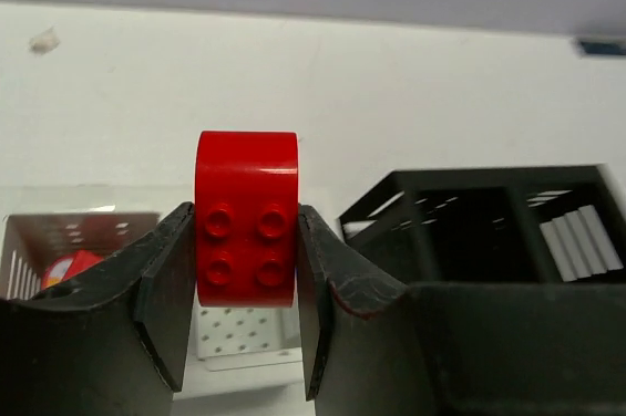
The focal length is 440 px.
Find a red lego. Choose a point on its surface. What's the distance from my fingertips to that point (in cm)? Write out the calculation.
Where the fingertips would meet: pixel (247, 214), depth ≈ 14.9 cm
Red lego: pixel (245, 169), depth ≈ 13.1 cm
Ahead = object depth − fingertip depth = 13.1 − 14.9 = -1.8 cm
Right of the fingertips ≈ 0.0 cm
Down from the fingertips ≈ -1.5 cm
Straight-line distance = √(ahead² + right² + down²) = √((-1.8)² + 0.0² + (-1.5)²) = 2.3 cm
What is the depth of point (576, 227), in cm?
34.5
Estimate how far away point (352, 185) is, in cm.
42.7
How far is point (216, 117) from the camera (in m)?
0.42
